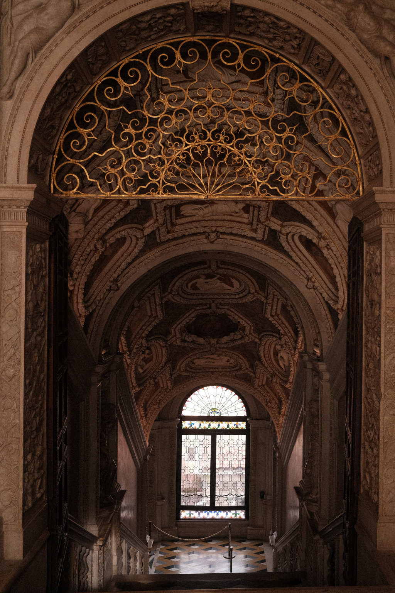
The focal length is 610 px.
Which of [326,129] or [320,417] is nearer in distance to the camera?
[326,129]

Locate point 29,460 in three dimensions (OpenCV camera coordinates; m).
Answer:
(-1.38, 1.35, 5.02)

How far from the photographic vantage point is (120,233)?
882 cm

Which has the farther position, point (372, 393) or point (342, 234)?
point (342, 234)

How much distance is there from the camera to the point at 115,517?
418 inches

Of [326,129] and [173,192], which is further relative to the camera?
[173,192]

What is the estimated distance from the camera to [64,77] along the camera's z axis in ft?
16.6

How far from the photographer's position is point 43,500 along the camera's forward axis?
5.35 m

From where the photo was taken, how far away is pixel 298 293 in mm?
10664

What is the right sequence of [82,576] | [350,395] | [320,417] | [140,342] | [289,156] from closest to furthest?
[350,395] → [289,156] → [82,576] → [320,417] → [140,342]

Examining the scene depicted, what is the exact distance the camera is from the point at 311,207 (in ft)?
26.3

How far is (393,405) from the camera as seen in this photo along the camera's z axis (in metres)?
5.02

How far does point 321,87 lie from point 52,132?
2434mm

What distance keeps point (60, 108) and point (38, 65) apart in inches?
18.9

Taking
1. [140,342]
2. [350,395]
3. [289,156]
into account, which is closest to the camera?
[350,395]

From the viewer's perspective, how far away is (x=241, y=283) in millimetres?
12594

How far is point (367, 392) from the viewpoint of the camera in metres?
5.39

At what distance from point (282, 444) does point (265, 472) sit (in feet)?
14.0

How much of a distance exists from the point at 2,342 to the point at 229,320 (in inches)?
395

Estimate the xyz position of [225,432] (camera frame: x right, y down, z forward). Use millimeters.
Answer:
(908, 4415, 19812)

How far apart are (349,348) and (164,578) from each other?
5017mm

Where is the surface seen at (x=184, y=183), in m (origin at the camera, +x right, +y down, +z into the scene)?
(-0.12, -1.01, 5.46)

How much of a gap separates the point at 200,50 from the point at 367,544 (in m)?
4.72
